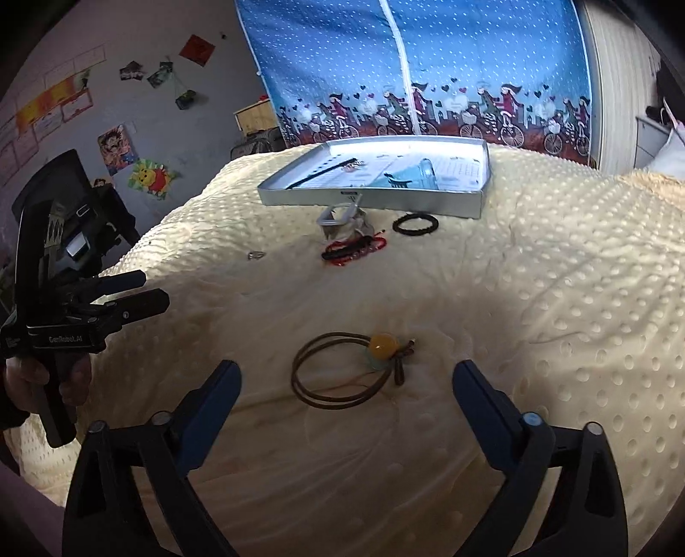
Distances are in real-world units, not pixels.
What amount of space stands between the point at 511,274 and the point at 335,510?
8.16 inches

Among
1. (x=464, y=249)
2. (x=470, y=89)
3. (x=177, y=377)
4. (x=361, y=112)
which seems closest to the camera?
(x=177, y=377)

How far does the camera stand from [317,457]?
0.373 feet

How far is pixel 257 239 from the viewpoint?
338mm

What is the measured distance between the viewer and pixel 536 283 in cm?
17.0

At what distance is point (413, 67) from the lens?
0.72 m

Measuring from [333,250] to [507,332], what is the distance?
0.18m

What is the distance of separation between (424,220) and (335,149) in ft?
1.19

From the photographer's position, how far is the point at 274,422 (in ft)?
0.43

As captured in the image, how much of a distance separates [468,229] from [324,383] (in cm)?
21.7

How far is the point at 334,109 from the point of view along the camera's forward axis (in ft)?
3.36

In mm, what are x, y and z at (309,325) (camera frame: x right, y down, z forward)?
(-23, 25, 174)

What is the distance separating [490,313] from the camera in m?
0.16

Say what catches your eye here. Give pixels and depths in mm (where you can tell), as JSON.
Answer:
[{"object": "amber bead", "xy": [383, 346], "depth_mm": 149}, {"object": "silver ring", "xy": [256, 256]}, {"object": "small clear jewelry box", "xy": [340, 218]}, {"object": "black bracelet", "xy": [416, 224]}, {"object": "shallow silver tray", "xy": [372, 197], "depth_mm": 313}]

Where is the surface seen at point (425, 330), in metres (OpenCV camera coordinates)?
(0.053, 0.027, 0.167)

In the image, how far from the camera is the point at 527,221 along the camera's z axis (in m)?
0.24

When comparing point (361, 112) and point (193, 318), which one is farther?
point (361, 112)

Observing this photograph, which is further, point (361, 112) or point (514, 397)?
point (361, 112)
